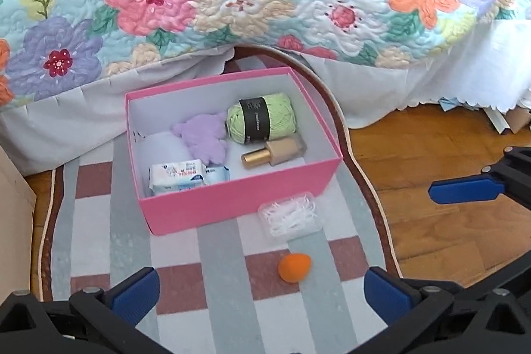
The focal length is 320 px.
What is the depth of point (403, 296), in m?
0.098
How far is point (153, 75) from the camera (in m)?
0.517
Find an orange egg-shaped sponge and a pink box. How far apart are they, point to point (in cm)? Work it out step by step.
Orange egg-shaped sponge: at (294, 267), depth ≈ 42.5 cm
Pink box: at (153, 109), depth ≈ 50.4 cm
Gap in the image plane ≈ 32.8 cm
Depth gap = 50.4 − 42.5 = 7.9 cm
Total distance = √(gap in the image plane² + depth gap²) = √(32.8² + 7.9²) = 33.7 cm
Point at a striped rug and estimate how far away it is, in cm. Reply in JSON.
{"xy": [225, 302], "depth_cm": 42.0}
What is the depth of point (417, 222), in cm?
53.1
